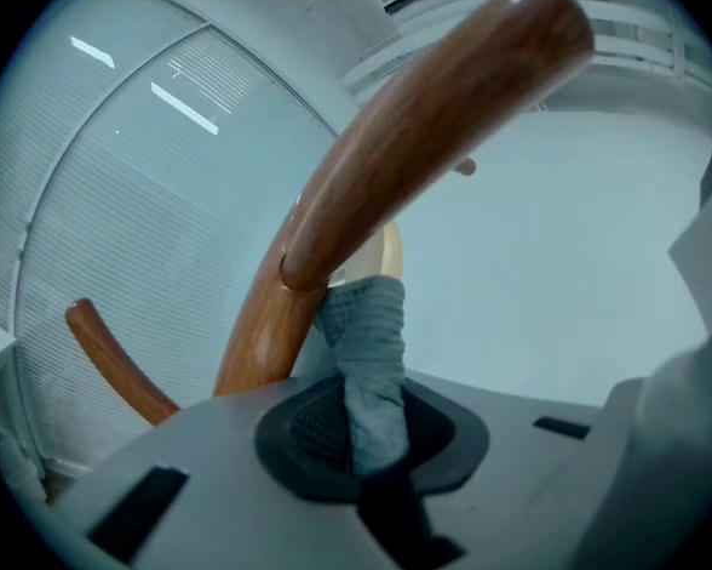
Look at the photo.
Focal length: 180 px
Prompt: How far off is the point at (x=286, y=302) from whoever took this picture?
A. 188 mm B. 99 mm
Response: B. 99 mm

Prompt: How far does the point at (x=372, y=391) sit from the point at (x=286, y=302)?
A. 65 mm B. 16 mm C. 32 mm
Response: A. 65 mm

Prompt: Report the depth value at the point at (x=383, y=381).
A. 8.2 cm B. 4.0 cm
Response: A. 8.2 cm

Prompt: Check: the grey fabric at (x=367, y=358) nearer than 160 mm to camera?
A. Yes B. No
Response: A. Yes

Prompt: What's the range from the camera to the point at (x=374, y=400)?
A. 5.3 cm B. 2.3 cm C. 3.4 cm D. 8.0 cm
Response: D. 8.0 cm

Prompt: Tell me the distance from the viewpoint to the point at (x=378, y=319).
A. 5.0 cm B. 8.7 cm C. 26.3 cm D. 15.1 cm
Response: B. 8.7 cm

